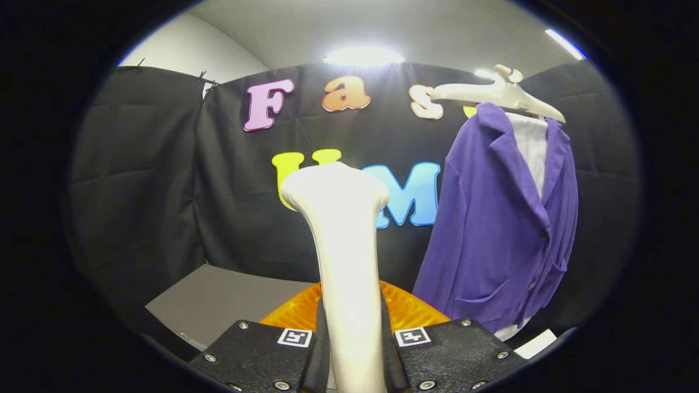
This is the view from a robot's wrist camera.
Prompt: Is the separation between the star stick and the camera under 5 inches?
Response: Not in view.

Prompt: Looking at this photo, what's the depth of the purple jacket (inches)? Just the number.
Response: 10.0

